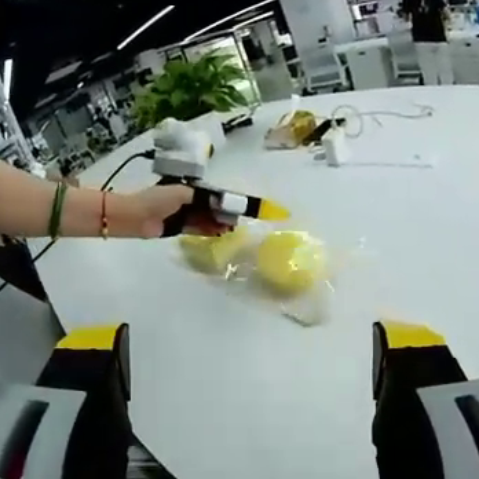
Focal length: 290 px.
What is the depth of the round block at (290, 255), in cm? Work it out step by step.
Physical span ≈ 8.1 cm
Opposite edges: (290, 230), (290, 295)
Span in the image = 295 − 230 = 65 px
Depth = focal length × physical span ÷ span in the image = 290 × 8.1 ÷ 65 = 36.1 cm
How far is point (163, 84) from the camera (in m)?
0.814
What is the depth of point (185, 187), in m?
0.345
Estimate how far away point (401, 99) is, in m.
0.799
